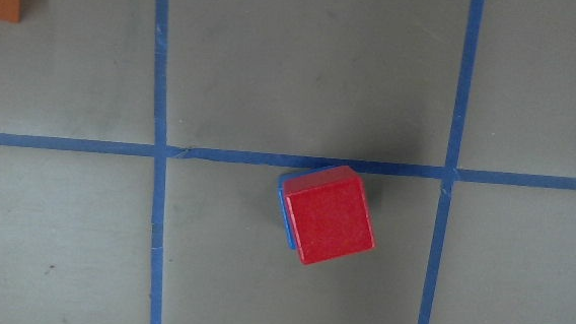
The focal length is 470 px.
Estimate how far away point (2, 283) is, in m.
0.422
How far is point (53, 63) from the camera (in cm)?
37.5
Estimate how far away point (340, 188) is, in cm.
29.5
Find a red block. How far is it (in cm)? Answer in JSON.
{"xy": [327, 206], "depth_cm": 29.9}
